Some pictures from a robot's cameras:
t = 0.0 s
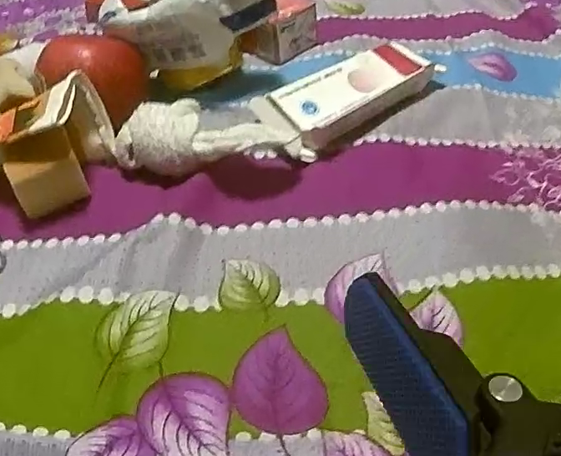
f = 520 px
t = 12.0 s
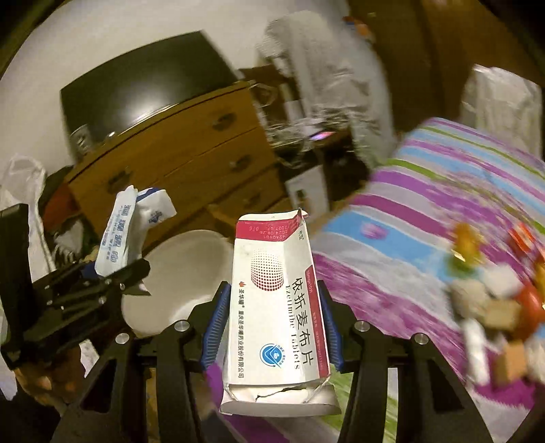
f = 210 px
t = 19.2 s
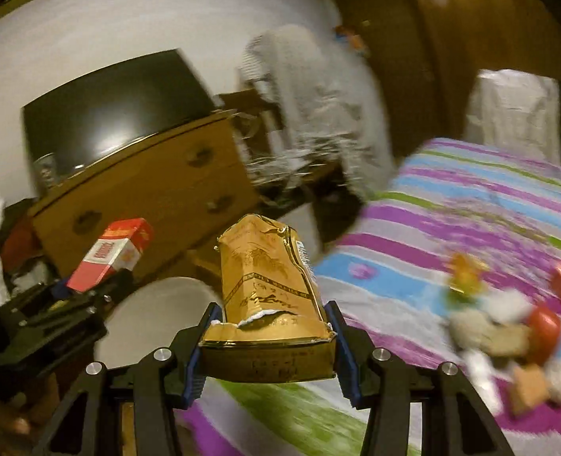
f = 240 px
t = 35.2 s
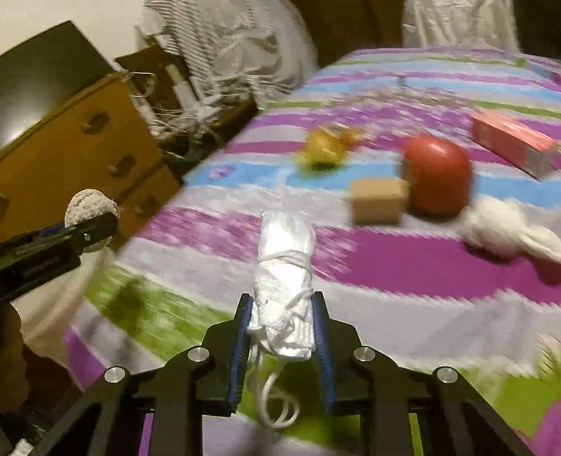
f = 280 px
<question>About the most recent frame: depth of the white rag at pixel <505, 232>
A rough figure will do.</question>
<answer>approximately 15 centimetres</answer>
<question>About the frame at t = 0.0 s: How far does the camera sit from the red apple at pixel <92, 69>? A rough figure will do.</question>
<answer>approximately 28 centimetres</answer>
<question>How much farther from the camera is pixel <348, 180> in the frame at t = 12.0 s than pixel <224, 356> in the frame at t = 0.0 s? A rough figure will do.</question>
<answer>100 centimetres</answer>
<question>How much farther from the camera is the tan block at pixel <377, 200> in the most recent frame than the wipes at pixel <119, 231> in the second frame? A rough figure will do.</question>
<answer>5 centimetres</answer>
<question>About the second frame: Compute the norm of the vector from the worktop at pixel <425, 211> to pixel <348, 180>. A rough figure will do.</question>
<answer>approximately 96 centimetres</answer>
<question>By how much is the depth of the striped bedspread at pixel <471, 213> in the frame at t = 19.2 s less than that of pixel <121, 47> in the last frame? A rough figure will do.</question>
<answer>65 centimetres</answer>
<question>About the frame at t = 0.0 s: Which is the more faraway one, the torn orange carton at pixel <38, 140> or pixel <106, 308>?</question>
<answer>the torn orange carton at pixel <38, 140></answer>
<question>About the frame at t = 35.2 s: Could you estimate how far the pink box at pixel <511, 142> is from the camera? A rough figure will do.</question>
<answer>approximately 24 centimetres</answer>
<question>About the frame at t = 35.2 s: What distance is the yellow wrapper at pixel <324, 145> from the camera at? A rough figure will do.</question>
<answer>approximately 32 centimetres</answer>
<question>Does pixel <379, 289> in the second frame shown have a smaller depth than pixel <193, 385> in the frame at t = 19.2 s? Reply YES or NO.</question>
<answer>NO</answer>
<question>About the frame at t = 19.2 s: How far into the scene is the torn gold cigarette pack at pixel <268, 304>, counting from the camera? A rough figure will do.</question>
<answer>approximately 10 centimetres</answer>
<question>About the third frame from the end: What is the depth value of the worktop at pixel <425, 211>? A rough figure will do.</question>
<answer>approximately 31 centimetres</answer>
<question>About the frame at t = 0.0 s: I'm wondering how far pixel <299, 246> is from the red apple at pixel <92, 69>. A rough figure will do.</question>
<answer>approximately 16 centimetres</answer>
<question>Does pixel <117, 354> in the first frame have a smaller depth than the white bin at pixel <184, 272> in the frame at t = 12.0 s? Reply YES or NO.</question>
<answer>YES</answer>
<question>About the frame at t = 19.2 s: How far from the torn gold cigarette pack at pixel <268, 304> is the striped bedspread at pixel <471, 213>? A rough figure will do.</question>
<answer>approximately 55 centimetres</answer>
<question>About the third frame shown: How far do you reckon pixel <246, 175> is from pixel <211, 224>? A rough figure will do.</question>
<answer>approximately 24 centimetres</answer>
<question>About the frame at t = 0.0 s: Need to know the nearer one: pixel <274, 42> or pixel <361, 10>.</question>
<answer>pixel <274, 42></answer>
